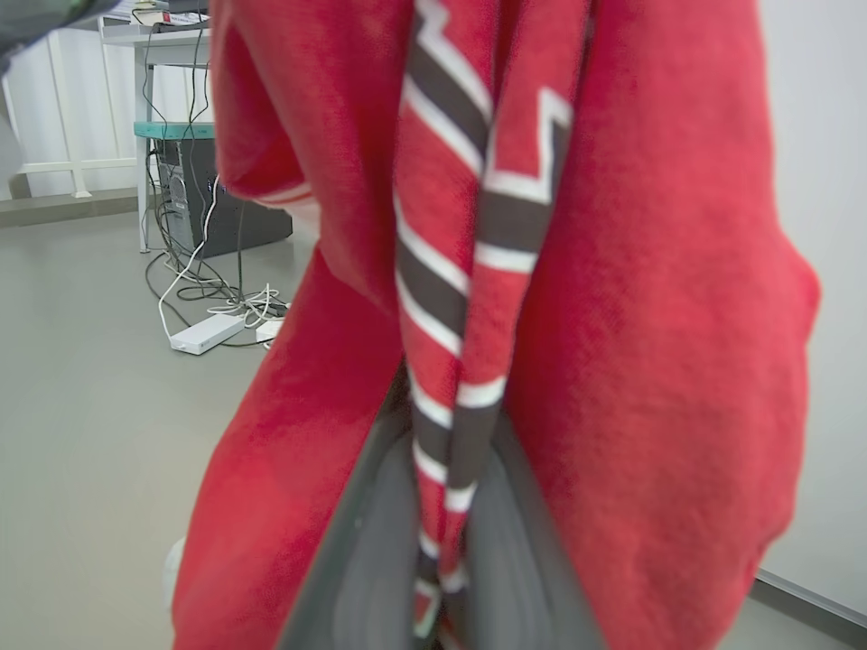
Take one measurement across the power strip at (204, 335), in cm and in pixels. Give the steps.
Physical size: about 19.5 cm
Edge pixels: (176, 350), (240, 317)
Size in the image = sqrt((240 - 176)^2 + (350 - 317)^2) = 72 px
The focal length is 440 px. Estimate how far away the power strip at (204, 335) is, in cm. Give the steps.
Depth = focal length * physical size / size in the image = 440 * 19.5 / 72 = 119.2 cm
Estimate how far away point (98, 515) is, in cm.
71.5
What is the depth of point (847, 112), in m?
0.43
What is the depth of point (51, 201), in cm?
214.1
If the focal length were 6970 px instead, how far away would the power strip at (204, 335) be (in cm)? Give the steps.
Depth = focal length * physical size / size in the image = 6970 * 19.5 / 72 = 1887.7 cm
